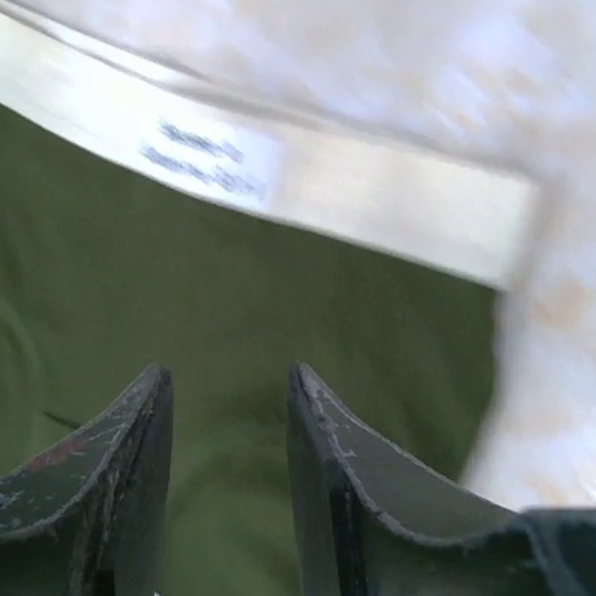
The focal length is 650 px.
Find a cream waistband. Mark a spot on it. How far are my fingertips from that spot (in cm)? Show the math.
Where the fingertips would meet: pixel (229, 376), depth ≈ 14.9 cm
Cream waistband: pixel (257, 155), depth ≈ 25.2 cm
Forward = object depth − fingertip depth = 25.2 − 14.9 = 10.3 cm
Right of the fingertips ≈ 0.8 cm
Down from the fingertips ≈ -7.1 cm
Total distance = √(forward² + right² + down²) = √(10.3² + 0.8² + (-7.1)²) = 12.5 cm
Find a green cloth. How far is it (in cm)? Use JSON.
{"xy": [66, 275], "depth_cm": 29.2}
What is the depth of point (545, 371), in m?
0.22
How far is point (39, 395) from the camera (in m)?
0.31
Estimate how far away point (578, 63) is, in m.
0.21
